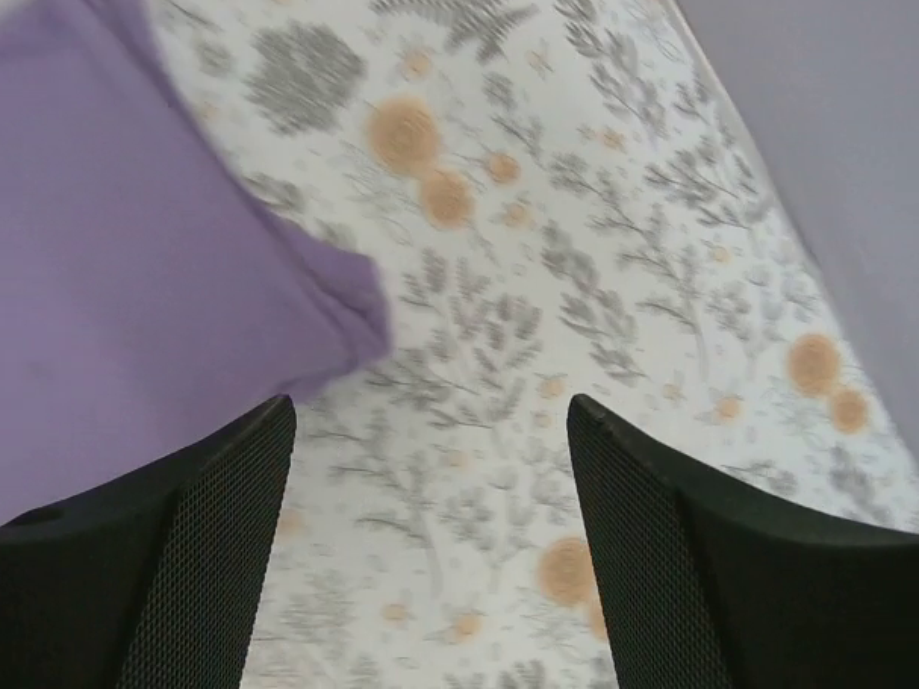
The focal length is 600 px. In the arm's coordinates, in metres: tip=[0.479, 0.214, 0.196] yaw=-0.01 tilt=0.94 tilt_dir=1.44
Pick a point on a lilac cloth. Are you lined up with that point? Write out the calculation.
Lilac cloth: at (133, 302)
Going straight down, the gripper lands at: (382, 385)
Error right in the picture ≈ -0.124 m
Error up in the picture ≈ 0.043 m
Picture right, in the arm's axes = (cos(yaw), sin(yaw)) = (cos(-0.01), sin(-0.01)) = (1.000, -0.010)
Picture up, in the arm's axes = (-sin(yaw), cos(yaw)) = (0.010, 1.000)
Move = error right × picture right + error up × picture up = -0.124 × (1.000, -0.010) + 0.043 × (0.010, 1.000) = (-0.124, 0.044) m
New position = tip + move = (0.479, 0.214) + (-0.124, 0.044) = (0.355, 0.258) m
Length of the move = √((-0.124)² + 0.044²) = 0.132 m
Lined up (within 0.02 m)? 0.132 ≥ 0.02, so no
